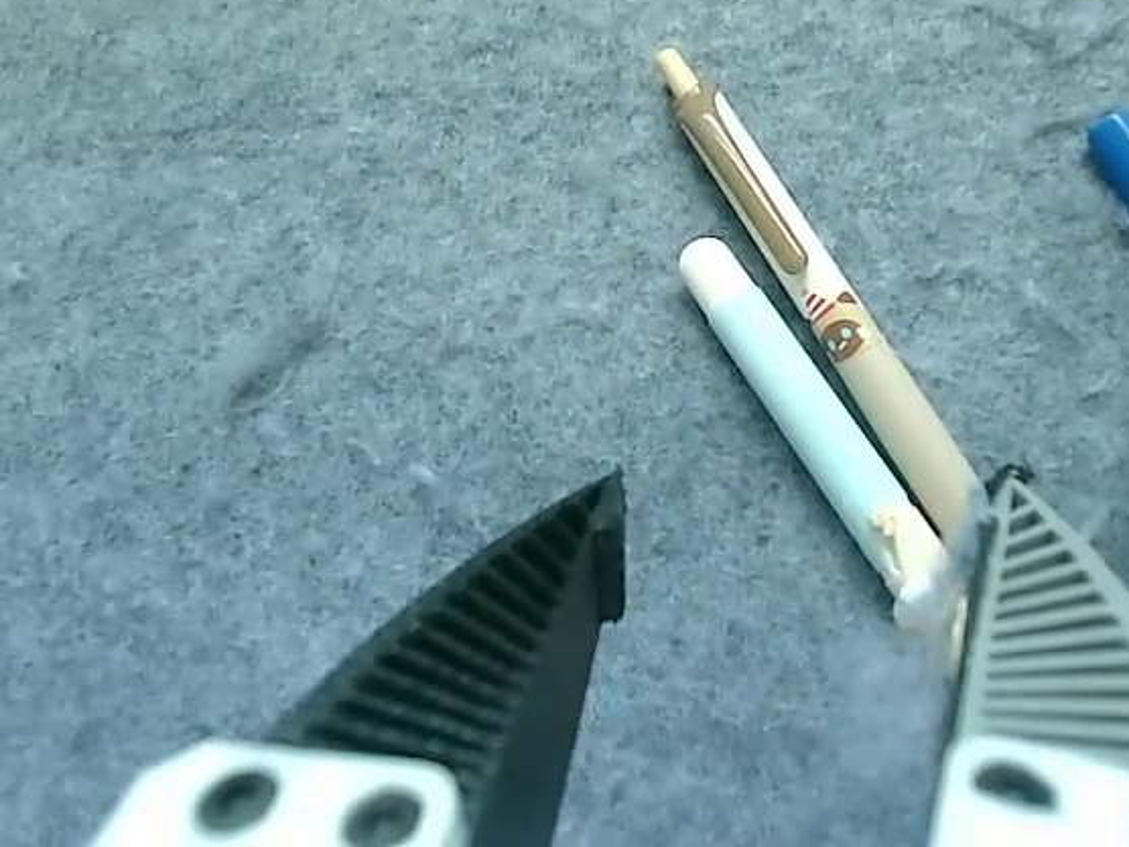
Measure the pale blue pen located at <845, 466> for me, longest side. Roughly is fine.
Somewhere around 3 in.

